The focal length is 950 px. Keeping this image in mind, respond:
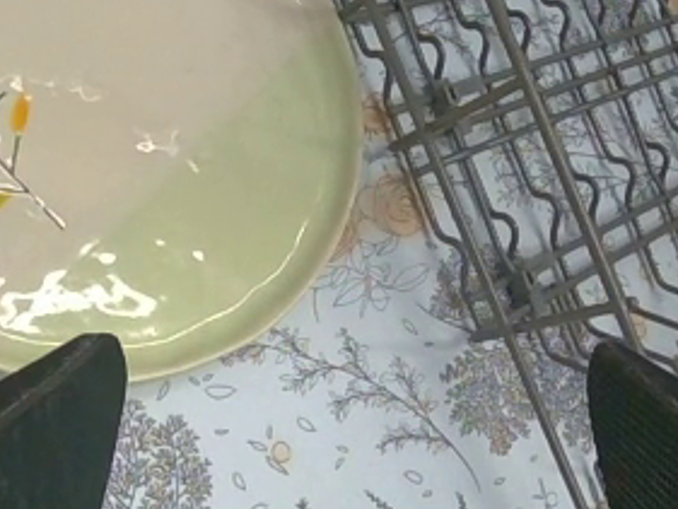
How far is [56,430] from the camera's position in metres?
0.120

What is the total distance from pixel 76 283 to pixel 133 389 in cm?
4.1

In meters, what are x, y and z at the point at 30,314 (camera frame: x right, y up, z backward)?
(-0.097, -0.019, -0.300)

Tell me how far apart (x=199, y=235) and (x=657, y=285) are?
0.244 m

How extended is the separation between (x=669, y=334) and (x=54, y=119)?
0.307m

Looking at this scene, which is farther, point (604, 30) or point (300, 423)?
point (604, 30)

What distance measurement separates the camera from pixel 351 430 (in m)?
0.359

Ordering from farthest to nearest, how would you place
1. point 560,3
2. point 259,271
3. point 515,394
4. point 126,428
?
point 560,3, point 515,394, point 259,271, point 126,428

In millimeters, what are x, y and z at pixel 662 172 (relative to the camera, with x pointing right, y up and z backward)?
(162, 41, -471)

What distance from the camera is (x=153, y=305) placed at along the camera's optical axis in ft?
1.056

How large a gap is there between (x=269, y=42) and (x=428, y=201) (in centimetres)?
9.2

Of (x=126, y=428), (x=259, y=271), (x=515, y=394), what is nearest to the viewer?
(x=126, y=428)

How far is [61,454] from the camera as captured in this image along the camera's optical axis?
12.2 cm

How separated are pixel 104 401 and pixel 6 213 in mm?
178

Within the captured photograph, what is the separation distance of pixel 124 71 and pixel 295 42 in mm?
73

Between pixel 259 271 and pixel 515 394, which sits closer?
pixel 259 271

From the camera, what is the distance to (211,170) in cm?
34.3

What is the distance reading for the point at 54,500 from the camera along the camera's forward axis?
0.119 metres

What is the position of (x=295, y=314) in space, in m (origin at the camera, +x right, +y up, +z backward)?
(-0.016, -0.023, -0.357)

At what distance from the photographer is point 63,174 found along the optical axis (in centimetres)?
31.5

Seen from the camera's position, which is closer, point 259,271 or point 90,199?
point 90,199

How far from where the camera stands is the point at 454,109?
38.9 centimetres

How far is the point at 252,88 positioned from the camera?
0.359 meters
